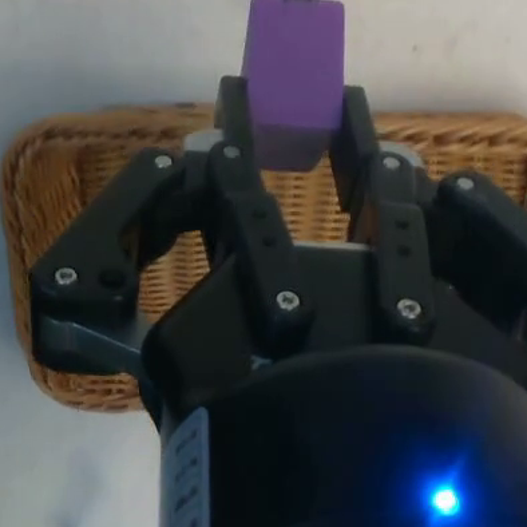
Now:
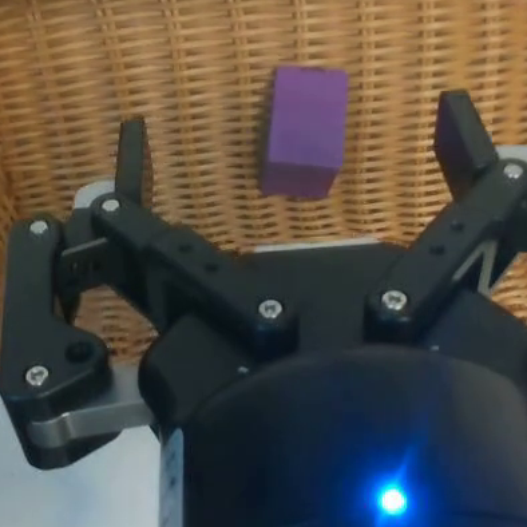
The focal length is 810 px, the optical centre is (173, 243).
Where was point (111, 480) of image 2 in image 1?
[117, 472]
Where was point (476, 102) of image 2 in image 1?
hidden
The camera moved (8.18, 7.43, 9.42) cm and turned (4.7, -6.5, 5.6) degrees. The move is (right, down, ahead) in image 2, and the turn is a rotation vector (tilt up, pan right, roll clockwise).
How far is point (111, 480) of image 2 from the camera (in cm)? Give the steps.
In image 1: (117, 472)
Lens distortion: small
Without the rotation = (117, 472) rotated by (-4.7, 6.5, -5.6) degrees = (235, 546)
Parallax in x = 235 - 111 = 124 px
Pixels from centre = 235 - 173 = 62 px
Depth = (focal length * move right - pixels from centre * move ahead) / parallax = (810 * 8.18 - 62 * 9.42) / 124 = (6625.8 - 584.04) / 124 = 6041.76 / 124 = 48.7 cm
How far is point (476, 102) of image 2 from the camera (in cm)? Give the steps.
In image 1: hidden, so can't triangulate
Depth by eye ≈ 34.4 cm
